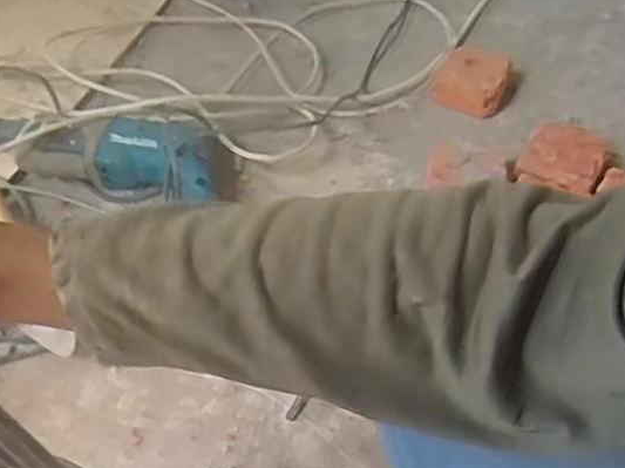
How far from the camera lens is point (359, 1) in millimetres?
1253

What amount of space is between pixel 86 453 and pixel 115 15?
0.710 metres

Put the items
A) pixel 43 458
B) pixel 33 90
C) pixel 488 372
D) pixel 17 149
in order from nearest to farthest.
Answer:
1. pixel 488 372
2. pixel 43 458
3. pixel 17 149
4. pixel 33 90

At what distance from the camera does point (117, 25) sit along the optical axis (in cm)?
121.8

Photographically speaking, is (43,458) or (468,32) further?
(468,32)

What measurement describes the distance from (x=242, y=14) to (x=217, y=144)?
12.22 inches

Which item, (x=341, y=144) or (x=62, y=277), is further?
(x=341, y=144)

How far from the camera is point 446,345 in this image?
1.051 ft

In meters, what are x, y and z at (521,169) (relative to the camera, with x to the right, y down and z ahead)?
(0.277, -0.086, 0.991)

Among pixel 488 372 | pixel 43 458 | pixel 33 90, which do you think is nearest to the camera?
pixel 488 372

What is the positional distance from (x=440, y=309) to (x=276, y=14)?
98.7 centimetres

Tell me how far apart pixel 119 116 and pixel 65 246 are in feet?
2.324

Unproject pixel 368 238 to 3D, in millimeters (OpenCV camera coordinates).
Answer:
(24, 2, 323)

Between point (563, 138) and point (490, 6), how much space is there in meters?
0.352

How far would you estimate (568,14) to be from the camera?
124.3 centimetres

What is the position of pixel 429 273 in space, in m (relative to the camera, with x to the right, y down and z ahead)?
(0.050, 0.017, 0.319)

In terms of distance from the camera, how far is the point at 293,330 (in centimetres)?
32.2

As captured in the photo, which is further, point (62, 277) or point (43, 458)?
point (43, 458)

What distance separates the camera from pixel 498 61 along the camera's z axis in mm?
1110

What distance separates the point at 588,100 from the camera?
1.125 meters

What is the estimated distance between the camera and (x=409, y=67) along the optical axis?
1167 millimetres

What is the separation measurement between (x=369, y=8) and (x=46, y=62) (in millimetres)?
511

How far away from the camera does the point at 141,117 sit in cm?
104.6
